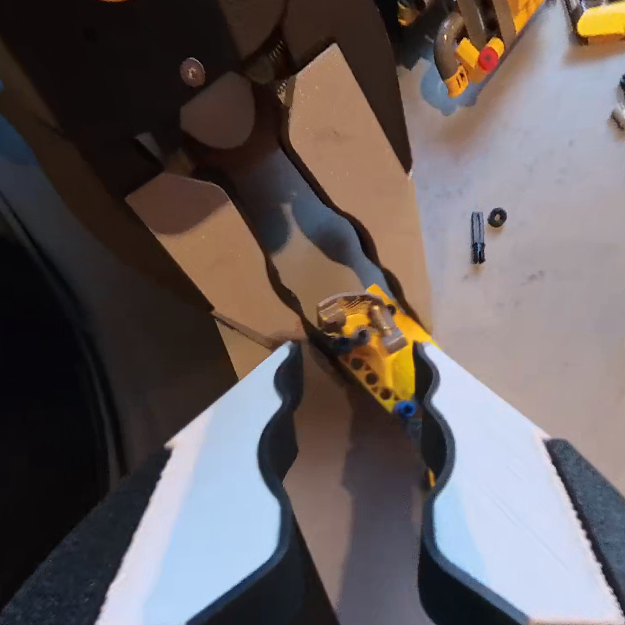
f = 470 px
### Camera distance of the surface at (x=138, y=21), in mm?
127 mm.

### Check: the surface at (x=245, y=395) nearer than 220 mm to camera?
Yes.

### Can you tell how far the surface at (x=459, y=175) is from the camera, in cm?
21.7 cm.

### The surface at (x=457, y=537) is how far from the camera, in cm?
6.7 cm.

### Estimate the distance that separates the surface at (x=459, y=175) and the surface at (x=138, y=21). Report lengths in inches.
5.5 in.

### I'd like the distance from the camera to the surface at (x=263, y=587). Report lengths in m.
0.063 m.

